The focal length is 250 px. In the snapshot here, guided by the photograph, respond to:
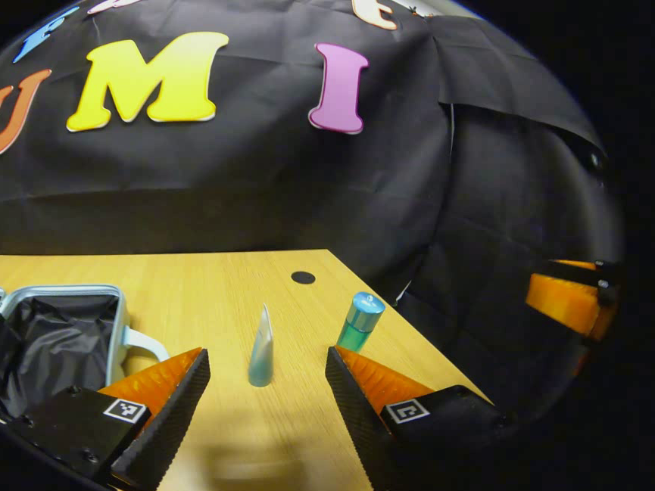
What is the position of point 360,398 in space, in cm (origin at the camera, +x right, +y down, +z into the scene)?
(1.9, 7.4, 8.4)

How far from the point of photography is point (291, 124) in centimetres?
46.9

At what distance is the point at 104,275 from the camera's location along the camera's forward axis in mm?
324

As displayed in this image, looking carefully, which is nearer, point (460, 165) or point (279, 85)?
point (279, 85)

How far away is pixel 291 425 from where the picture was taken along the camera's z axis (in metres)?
0.193

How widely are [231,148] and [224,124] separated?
63 millimetres

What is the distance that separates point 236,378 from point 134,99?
1.948ft

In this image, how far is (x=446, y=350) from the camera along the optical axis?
0.678m

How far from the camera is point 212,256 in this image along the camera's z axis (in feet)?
1.653

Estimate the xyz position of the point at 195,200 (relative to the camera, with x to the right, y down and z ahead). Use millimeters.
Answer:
(-270, -109, 439)

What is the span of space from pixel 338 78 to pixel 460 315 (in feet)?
2.750

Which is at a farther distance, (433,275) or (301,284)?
(433,275)

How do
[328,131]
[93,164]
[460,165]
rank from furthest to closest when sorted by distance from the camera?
[460,165]
[328,131]
[93,164]

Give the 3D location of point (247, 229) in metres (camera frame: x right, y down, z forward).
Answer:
(-0.183, -0.042, 0.528)

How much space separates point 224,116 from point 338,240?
45.6 cm

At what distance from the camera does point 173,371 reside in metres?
0.087

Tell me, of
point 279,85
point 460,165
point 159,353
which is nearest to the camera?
point 159,353

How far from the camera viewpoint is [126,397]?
5.2 cm

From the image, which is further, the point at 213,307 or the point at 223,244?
the point at 223,244

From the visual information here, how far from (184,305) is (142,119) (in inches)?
16.72

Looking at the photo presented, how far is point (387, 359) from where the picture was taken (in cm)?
32.7

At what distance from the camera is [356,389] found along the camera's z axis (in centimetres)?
9.2

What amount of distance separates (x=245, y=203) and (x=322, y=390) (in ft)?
1.427
